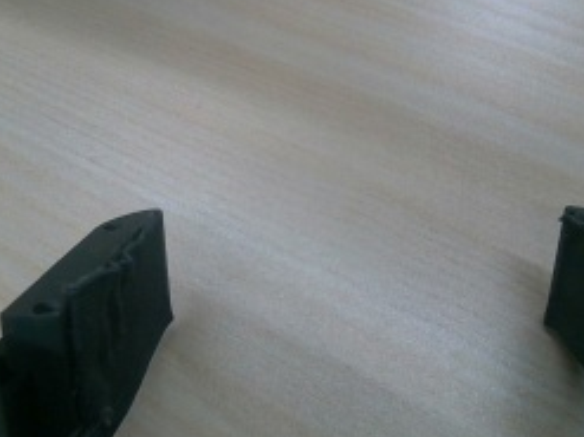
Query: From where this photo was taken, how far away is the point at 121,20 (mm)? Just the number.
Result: 150
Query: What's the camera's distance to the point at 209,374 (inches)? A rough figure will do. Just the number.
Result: 4
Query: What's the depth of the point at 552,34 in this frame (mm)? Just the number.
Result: 135
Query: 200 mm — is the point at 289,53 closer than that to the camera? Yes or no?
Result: yes
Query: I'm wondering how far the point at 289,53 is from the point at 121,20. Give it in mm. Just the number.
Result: 52
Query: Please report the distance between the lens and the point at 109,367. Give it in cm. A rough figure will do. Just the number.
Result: 7
